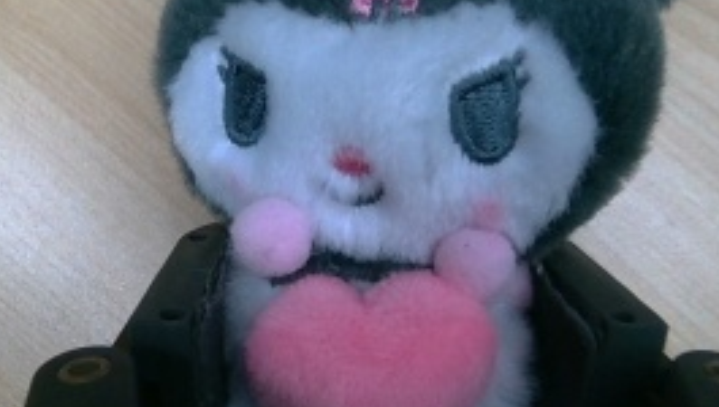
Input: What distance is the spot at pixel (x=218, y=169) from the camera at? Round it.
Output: 0.07 metres
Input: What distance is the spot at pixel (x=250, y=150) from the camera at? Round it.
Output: 0.07 metres
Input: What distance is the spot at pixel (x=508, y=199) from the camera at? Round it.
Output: 0.07 metres
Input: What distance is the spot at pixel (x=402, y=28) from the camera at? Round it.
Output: 0.06 metres
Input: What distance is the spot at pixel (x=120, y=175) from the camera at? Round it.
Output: 0.14 metres
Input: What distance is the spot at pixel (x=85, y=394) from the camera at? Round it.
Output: 0.06 metres
